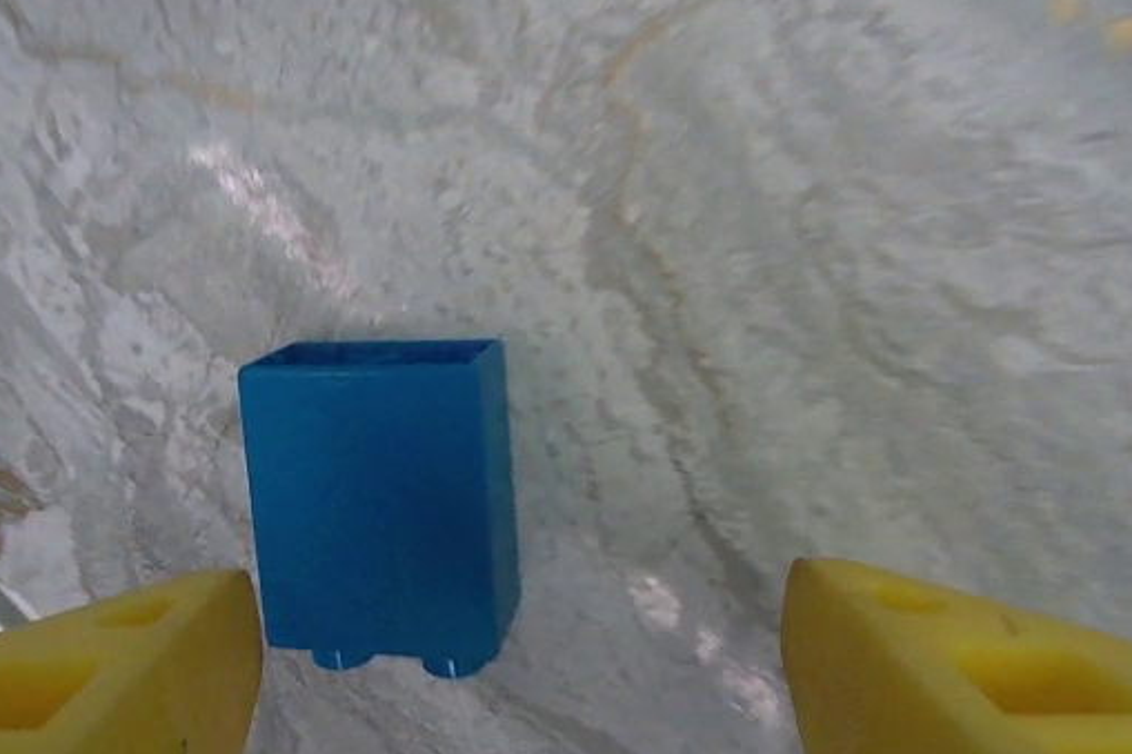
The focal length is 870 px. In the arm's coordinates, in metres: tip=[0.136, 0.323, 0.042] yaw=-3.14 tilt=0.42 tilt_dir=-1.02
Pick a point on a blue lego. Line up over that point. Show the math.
Blue lego: at (381, 501)
Spot straight below the gripper: (563, 518)
Error right in the image ~ -0.020 m
Error up in the image ~ 0.007 m
Image right, in the arm's axes = (cos(yaw), sin(yaw)) = (cos(-3.14), sin(-3.14)) = (-1.000, -0.002)
Image up, in the arm's axes = (-sin(yaw), cos(yaw)) = (0.002, -1.000)
Move = error right * image right + error up * image up = -0.020 * (-1.000, -0.002) + 0.007 * (0.002, -1.000) = (0.020, -0.007) m
Goal = tip + move = (0.136, 0.323) + (0.020, -0.007) = (0.156, 0.316) m
Distance to move = sqrt(0.020**2 + (-0.007)**2) = 0.021 m
Lined up before moving (within 0.02 m)? 0.021 >= 0.02, so no
